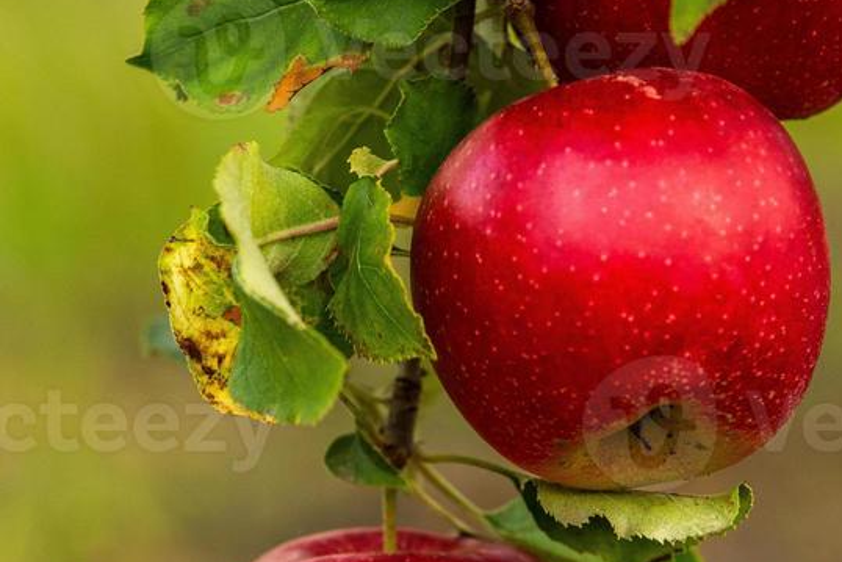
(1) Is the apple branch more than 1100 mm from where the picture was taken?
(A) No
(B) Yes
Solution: (A)
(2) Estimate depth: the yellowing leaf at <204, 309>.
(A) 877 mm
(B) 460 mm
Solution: (B)
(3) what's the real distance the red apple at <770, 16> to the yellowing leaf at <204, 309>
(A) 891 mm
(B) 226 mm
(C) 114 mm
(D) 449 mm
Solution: (C)
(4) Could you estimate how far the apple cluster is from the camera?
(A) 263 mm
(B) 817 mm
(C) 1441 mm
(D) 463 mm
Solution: (D)
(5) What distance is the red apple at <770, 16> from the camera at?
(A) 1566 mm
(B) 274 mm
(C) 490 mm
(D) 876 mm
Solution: (C)
